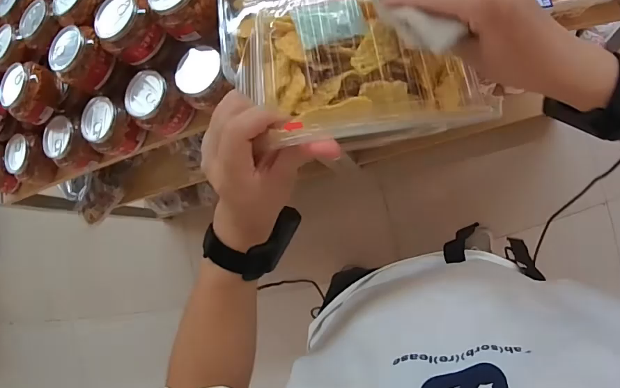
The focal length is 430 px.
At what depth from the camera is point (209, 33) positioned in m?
0.675

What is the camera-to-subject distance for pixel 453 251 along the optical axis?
1.616ft

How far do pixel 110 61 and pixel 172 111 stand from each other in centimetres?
15.8

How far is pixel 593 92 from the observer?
9.88 inches

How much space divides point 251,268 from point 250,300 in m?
0.038

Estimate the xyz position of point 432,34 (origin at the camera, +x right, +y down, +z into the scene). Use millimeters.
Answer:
(84, -111, 274)

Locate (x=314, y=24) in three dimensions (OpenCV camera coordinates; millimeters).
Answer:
(1, -133, 317)

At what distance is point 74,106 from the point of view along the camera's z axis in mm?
759

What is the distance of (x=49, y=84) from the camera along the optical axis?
697 mm

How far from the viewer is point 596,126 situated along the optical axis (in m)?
0.272

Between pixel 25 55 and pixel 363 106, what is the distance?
0.779 meters

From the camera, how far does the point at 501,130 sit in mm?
1271

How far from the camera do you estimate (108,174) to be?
1181 millimetres

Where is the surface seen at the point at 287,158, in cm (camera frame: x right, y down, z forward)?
(-1.8, -2.7, 33.1)

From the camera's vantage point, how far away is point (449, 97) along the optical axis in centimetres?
37.0
